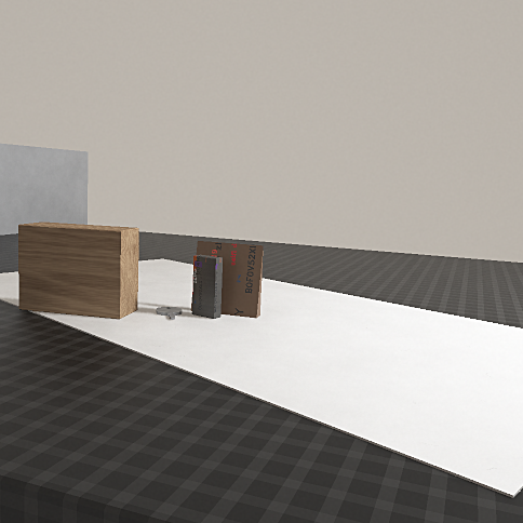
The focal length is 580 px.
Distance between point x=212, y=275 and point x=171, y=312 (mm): 58
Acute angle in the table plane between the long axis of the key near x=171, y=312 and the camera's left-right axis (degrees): 76
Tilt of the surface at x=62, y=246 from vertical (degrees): 0
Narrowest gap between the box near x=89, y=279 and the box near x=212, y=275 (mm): 57
